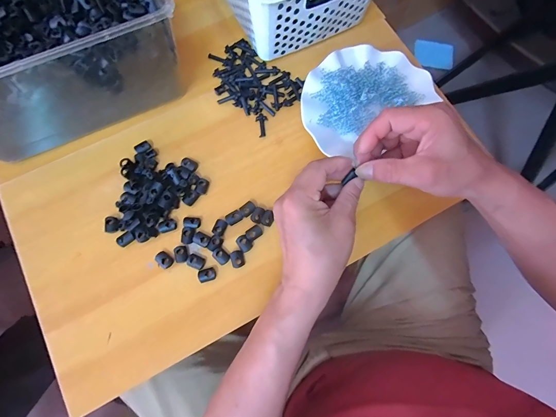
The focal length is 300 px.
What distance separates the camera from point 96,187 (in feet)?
1.257

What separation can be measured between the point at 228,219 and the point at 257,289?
0.092m

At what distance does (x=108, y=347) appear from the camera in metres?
0.338

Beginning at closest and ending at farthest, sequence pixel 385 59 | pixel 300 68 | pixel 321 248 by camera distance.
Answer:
1. pixel 321 248
2. pixel 385 59
3. pixel 300 68

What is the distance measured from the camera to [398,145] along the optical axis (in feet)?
1.032

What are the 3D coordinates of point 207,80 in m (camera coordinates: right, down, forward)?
(-0.101, -0.183, 0.427)

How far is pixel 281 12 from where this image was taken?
0.353 meters

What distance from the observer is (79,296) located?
0.345m

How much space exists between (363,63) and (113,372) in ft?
1.645

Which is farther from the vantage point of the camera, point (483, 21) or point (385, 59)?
point (483, 21)

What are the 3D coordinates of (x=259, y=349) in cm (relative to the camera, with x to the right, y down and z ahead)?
(-1.6, 12.0, 25.5)

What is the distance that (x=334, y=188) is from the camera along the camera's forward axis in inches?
12.39

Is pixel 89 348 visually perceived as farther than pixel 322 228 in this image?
Yes

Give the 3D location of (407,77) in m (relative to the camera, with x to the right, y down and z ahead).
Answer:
(0.180, -0.182, 0.413)

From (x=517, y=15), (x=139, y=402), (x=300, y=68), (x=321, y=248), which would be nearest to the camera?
(x=321, y=248)

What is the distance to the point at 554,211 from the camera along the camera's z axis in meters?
0.274

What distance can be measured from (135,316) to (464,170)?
37.8 centimetres

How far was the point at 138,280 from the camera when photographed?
0.358m

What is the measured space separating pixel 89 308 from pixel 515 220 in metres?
0.458

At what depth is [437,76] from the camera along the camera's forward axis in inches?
43.42

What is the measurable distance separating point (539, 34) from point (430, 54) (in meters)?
0.358

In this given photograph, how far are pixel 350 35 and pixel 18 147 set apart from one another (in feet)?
1.631

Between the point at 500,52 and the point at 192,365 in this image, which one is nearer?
the point at 192,365
